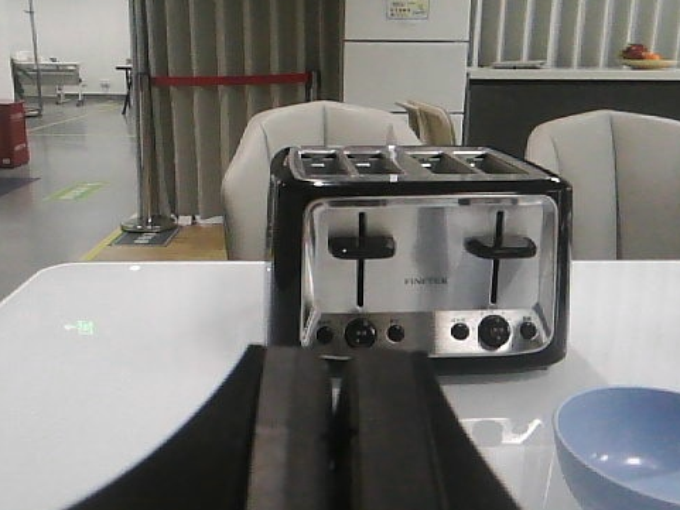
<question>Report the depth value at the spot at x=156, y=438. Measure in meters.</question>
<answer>0.517</answer>
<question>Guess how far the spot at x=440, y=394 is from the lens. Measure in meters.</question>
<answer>0.102</answer>
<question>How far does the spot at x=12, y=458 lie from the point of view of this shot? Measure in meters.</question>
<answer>0.493</answer>
